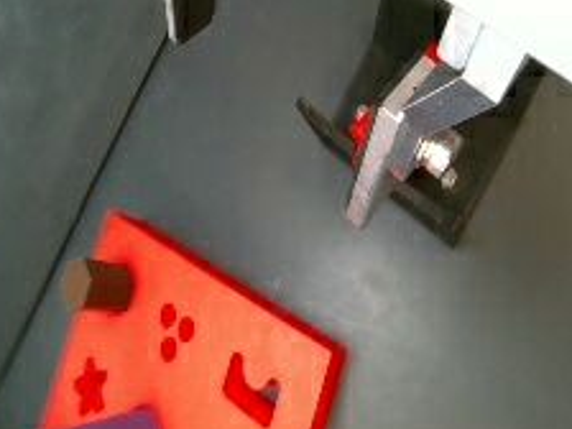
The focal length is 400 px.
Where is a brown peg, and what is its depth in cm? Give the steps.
Position in the image: (88, 284)
Edge pixels: (62, 284), (131, 284)
Size in pixels = 131 - 62 = 69 px
True size ≈ 5.5 cm
Depth = focal length × true size / size in pixels = 400 × 5.5 / 69 = 31.9 cm
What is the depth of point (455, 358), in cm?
27.9
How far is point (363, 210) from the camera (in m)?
0.127
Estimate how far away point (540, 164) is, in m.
0.276
